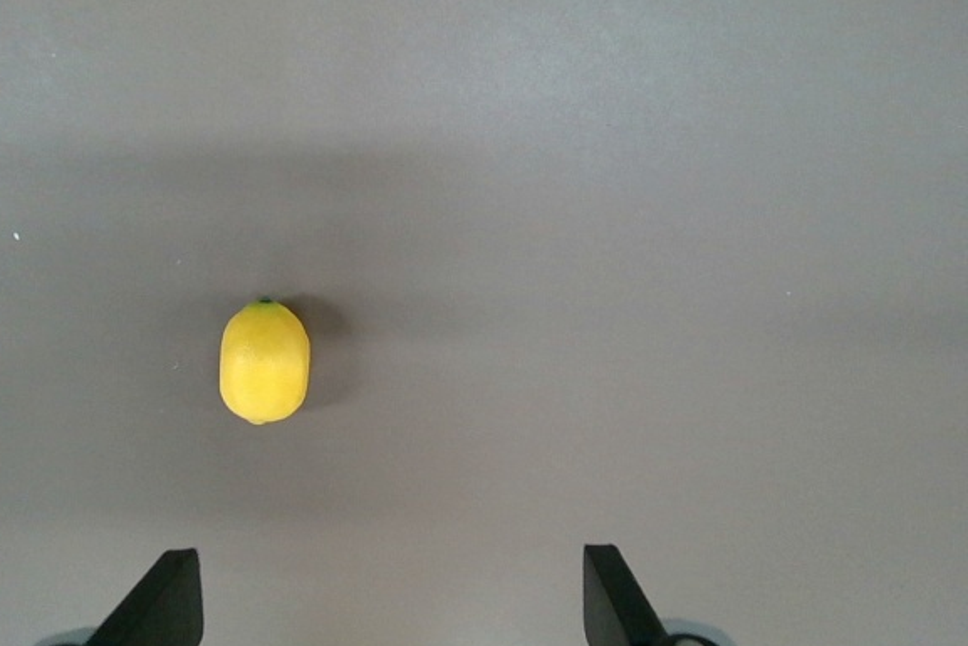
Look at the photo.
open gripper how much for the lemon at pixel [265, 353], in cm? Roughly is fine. 6 centimeters.
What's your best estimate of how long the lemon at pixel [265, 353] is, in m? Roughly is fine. 0.09 meters.
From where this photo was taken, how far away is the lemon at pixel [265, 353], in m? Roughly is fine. 0.43 meters.
